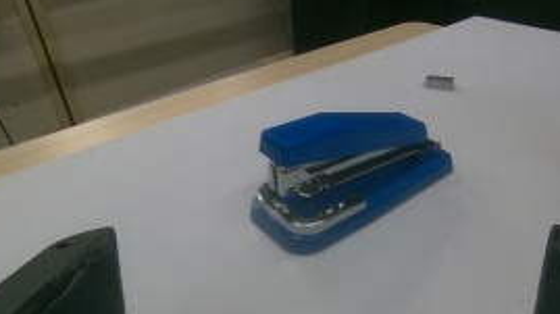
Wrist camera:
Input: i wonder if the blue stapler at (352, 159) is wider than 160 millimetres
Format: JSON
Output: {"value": false}
